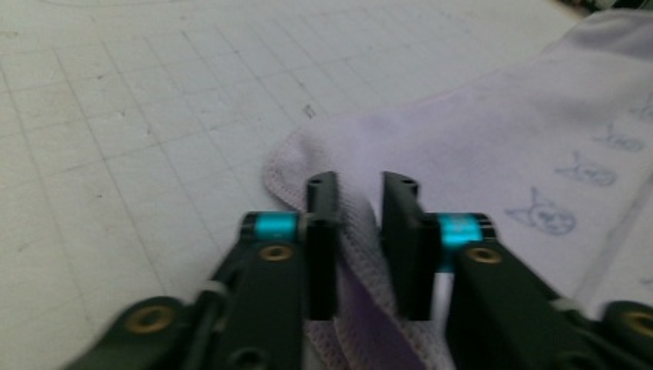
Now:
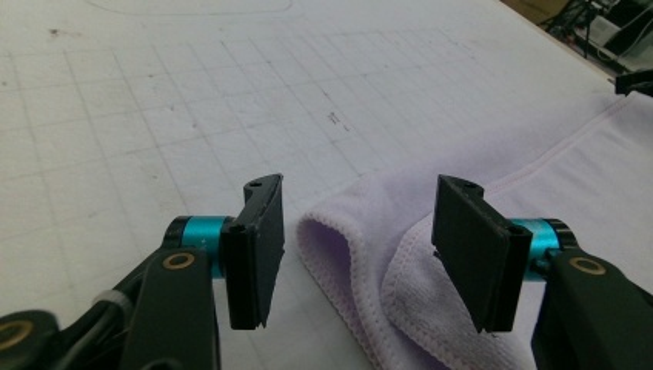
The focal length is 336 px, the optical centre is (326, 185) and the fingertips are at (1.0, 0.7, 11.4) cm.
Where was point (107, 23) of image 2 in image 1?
[49, 19]
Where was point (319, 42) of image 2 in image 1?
[295, 25]
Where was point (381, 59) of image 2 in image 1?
[364, 40]
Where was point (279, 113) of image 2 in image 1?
[247, 110]
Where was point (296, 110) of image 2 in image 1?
[266, 105]
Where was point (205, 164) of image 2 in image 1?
[159, 176]
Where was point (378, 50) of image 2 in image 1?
[361, 29]
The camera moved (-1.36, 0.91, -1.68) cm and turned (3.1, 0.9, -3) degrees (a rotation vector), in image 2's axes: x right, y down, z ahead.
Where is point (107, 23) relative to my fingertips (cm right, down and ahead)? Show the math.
Same point in image 1: (49, 19)
Lens distortion: small
Without the rotation = (49, 19) rotated by (-3.1, -0.9, 3) degrees = (56, 25)
Parallax in x = 56 - 107 = -51 px
Pixels from centre = 56 - 326 = -270 px
Depth = (focal length * move right - pixels from centre * move ahead) / parallax = (336 * (-1.36) - (-270) * (-1.68)) / (-51) = (-456.96 - 453.6) / (-51) = -910.56 / (-51) = 17.9 cm
Right of the camera ~ -11.9 cm
Down from the camera ~ -8.7 cm
From the fingertips = (right, down, depth) - fingertips = (-11.9, -8.7, 17.9) - (1.0, 0.7, 11.4) = (-12.9, -9.4, 6.5) cm
Would the fingertips close on that exact spot? no
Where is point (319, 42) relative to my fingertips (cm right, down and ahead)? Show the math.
Same point in image 1: (295, 25)
Lens distortion: small
Without the rotation = (295, 25) rotated by (-3.1, -0.9, 3) degrees = (298, 45)
Parallax in x = 298 - 319 = -21 px
Pixels from centre = 298 - 326 = -28 px
Depth = (focal length * move right - pixels from centre * move ahead) / parallax = (336 * (-1.36) - (-28) * (-1.68)) / (-21) = (-456.96 - 47.04) / (-21) = -504 / (-21) = 24.0 cm
Right of the camera = (x - centre x) * depth / focal length = (319 - 326) * 24.0 / 336 = -0.5 cm
Down from the camera = (y - centre y) * depth / focal length = (42 - 185) * 24.0 / 336 = -10.2 cm
From the fingertips = (right, down, depth) - fingertips = (-0.5, -10.2, 24.0) - (1.0, 0.7, 11.4) = (-1.5, -10.9, 12.6) cm
Would the fingertips close on that exact spot? no
